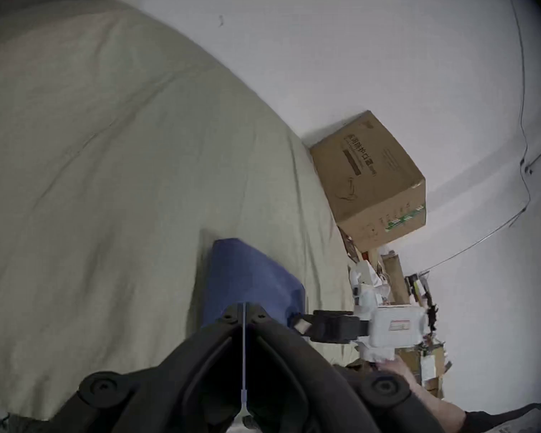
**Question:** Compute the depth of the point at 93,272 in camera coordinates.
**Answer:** 12.5 cm

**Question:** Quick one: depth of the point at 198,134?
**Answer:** 35.1 cm

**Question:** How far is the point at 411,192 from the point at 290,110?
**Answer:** 77.5 cm

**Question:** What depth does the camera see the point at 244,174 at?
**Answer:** 42.0 cm

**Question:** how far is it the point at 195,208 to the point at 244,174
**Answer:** 17.9 cm

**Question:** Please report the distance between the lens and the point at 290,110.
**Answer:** 107.2 cm

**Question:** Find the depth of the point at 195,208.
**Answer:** 26.5 cm

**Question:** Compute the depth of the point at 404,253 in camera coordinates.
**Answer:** 225.5 cm

